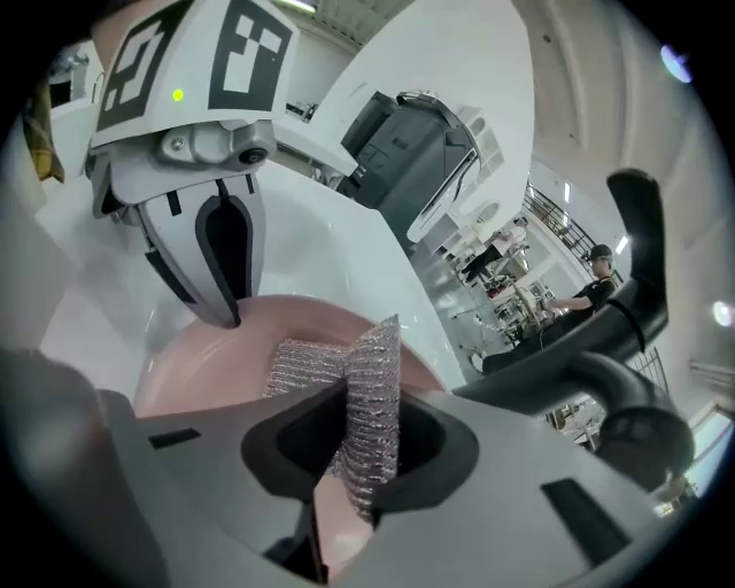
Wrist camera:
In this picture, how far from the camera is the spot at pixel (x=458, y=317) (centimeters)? Approximately 173.0 centimeters.
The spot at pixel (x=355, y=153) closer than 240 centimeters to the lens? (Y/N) Y.
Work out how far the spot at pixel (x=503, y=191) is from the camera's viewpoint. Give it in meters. 2.233 meters from the camera.
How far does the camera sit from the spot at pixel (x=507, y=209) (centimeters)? 264.5 centimeters or so.
